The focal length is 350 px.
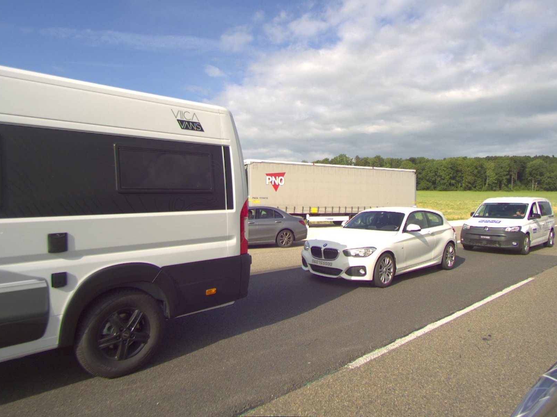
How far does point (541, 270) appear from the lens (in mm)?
7762

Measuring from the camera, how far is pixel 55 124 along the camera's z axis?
8.78ft

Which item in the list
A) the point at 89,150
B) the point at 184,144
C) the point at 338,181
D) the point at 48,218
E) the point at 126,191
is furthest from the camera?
the point at 338,181

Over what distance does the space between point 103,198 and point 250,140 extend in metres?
1.59

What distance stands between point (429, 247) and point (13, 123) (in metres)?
7.16

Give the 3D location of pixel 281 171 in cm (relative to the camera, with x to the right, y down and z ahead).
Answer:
(17, -217, 2127)

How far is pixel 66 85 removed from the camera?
9.07ft

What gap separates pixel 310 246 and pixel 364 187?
18342mm

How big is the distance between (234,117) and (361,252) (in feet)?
11.3

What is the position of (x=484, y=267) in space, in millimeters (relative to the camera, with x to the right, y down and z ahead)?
(4784, 1328, 8079)

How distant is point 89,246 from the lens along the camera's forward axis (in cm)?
279

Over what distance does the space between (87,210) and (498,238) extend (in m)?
11.2

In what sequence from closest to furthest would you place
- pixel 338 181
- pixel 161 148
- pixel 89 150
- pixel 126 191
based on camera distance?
pixel 89 150, pixel 126 191, pixel 161 148, pixel 338 181

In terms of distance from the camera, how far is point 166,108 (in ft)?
10.9

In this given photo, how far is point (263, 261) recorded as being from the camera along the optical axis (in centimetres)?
886

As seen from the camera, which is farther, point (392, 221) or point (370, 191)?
point (370, 191)

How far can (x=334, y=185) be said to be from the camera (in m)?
23.0

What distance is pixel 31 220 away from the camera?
254cm

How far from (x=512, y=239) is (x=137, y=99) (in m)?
11.0

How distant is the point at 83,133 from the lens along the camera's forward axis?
110 inches

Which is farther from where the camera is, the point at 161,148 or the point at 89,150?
the point at 161,148

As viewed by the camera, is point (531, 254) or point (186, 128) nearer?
point (186, 128)

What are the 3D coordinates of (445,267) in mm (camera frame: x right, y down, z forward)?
(3838, 1300, 7979)
